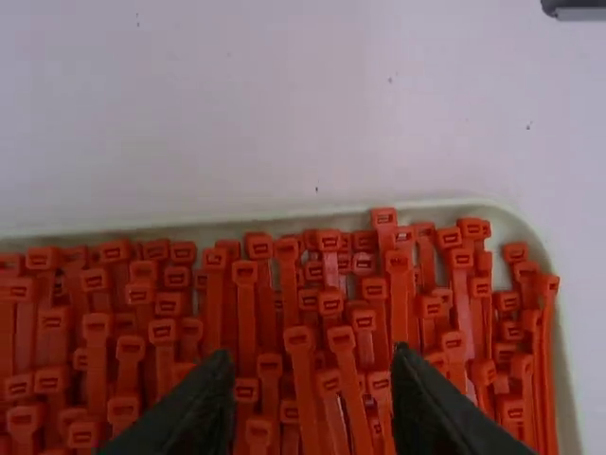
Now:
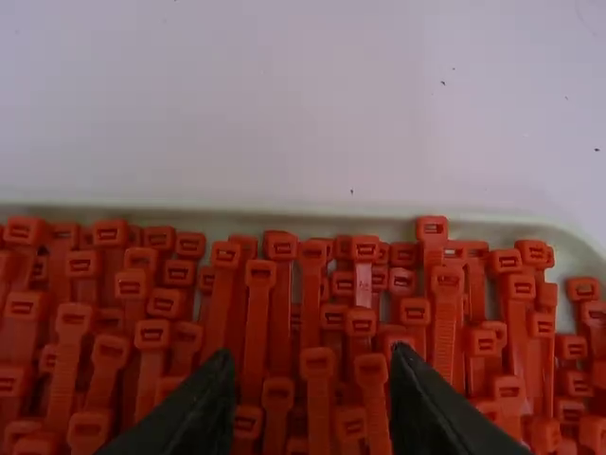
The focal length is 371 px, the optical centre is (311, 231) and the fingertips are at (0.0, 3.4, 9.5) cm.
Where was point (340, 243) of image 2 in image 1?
[308, 238]
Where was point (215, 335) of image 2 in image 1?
[213, 326]
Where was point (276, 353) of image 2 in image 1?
[265, 334]
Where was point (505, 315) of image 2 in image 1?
[450, 282]
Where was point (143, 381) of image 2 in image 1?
[160, 369]
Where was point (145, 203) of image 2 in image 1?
[140, 223]
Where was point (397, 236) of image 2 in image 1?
[357, 225]
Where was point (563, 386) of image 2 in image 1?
[501, 333]
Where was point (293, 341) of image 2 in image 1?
[277, 322]
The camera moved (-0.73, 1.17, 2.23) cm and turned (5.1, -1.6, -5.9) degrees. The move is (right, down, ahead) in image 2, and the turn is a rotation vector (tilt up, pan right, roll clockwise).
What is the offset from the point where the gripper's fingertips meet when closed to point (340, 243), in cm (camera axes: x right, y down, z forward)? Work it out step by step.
Same point in image 1: (308, 238)
Lens distortion: small
With the camera's turn undone = (308, 238) rotated by (-5.1, 1.6, 5.9) degrees = (316, 271)
Shift in y = 271 - 243 = 28 px
Pixels from centre = 271 - 231 = 40 px
Depth = (focal length * move down - pixels from centre * move ahead) / shift = (371 * 1.17 - 40 * 2.23) / 28 = (434.07 - 89.2) / 28 = 344.87 / 28 = 12.3 cm
Right of the camera = (x - centre x) * depth / focal length = (340 - 311) * 12.3 / 371 = 1.0 cm
Down from the camera = (y - centre y) * depth / focal length = (243 - 231) * 12.3 / 371 = 0.4 cm
From the fingertips = (right, down, depth) - fingertips = (1.0, 0.4, 12.3) - (0.0, 3.4, 9.5) = (1.0, -3.0, 2.8) cm
Would closing now pinch that exact spot? no
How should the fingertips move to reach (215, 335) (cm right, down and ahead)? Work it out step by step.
Same point in image 1: (213, 326)
Lens distortion: small
With the camera's turn undone = (213, 326) rotated by (-5.1, 1.6, 5.9) degrees = (210, 351)
Shift in y = 351 - 335 = 16 px
Pixels from centre = 351 - 231 = 120 px
Depth = (focal length * move down - pixels from centre * move ahead) / shift = (371 * 1.17 - 120 * 2.23) / 16 = (434.07 - 267.6) / 16 = 166.47 / 16 = 10.4 cm
Right of the camera = (x - centre x) * depth / focal length = (215 - 311) * 10.4 / 371 = -2.7 cm
Down from the camera = (y - centre y) * depth / focal length = (335 - 231) * 10.4 / 371 = 2.9 cm
From the fingertips = (right, down, depth) - fingertips = (-2.7, 2.9, 10.4) - (0.0, 3.4, 9.5) = (-2.7, -0.5, 0.9) cm
Would closing now pinch that exact spot? maybe
